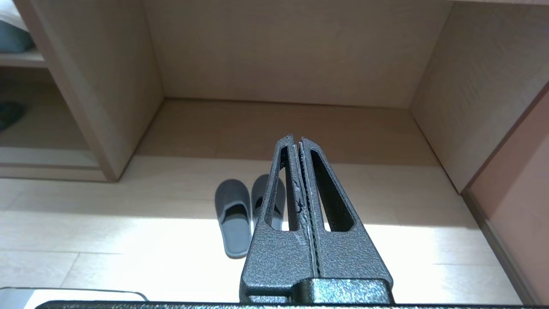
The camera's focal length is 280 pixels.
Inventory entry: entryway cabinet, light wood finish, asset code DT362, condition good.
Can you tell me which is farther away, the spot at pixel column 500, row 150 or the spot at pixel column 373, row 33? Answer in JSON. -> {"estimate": "spot at pixel column 373, row 33"}
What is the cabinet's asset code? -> The cabinet's asset code is DT362.
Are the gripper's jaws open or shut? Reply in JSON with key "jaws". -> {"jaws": "shut"}
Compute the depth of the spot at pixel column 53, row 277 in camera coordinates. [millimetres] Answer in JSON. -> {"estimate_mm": 700}
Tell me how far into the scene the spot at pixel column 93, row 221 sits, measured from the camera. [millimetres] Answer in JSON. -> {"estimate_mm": 821}
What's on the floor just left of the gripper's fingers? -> a pair of dark grey slippers
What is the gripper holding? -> The gripper isn't holding anything.
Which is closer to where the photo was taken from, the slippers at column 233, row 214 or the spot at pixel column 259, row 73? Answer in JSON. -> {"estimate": "slippers at column 233, row 214"}
